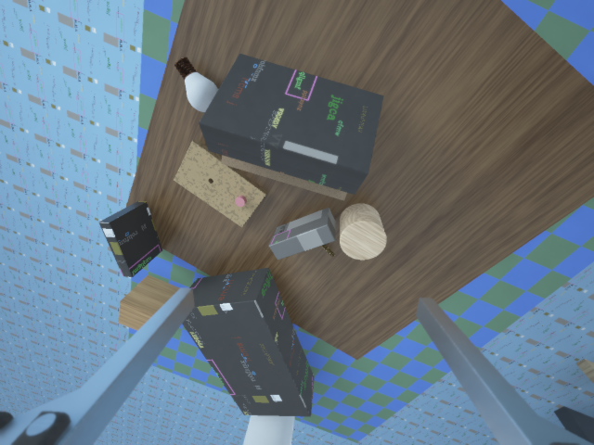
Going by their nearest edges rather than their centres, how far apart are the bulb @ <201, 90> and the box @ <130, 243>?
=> approximately 144 mm
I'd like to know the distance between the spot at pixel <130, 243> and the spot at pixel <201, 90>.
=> approximately 193 mm
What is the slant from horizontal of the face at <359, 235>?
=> approximately 0°
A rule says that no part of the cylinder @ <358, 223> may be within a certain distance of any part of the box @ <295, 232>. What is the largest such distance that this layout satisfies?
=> approximately 4 mm
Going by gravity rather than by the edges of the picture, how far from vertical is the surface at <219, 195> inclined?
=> approximately 90°
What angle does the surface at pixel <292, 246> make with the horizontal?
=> approximately 0°
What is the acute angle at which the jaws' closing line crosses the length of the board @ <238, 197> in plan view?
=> approximately 36°
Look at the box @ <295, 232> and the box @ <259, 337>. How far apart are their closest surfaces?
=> approximately 50 mm
